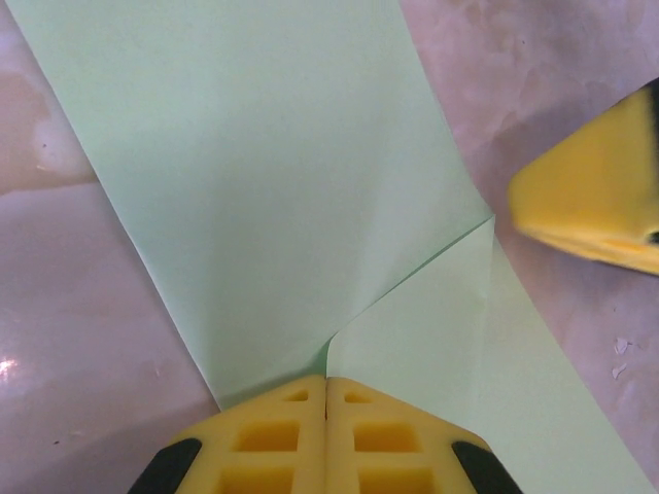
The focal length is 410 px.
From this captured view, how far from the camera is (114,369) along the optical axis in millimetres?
78

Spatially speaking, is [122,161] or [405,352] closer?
[122,161]

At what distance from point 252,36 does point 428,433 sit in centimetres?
9.6

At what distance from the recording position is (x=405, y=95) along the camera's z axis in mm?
121

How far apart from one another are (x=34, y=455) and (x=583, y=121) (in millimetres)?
205

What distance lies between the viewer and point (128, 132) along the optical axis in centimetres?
8.4

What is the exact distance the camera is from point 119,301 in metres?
0.079

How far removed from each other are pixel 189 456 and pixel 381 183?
3.19 inches

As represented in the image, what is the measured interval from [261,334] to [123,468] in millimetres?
36

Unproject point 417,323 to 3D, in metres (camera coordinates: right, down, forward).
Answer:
(0.026, 0.020, 0.112)

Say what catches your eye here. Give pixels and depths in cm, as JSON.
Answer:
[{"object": "paper", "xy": [269, 154], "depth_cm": 9.8}]

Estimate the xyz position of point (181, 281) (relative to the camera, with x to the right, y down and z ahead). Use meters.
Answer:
(-0.030, 0.007, 0.085)

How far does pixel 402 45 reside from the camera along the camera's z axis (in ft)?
0.402

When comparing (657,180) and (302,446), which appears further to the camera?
(657,180)

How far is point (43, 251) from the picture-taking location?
7.4 centimetres

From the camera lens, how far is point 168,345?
3.25 inches

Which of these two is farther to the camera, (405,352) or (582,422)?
(582,422)

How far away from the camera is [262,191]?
9.6cm
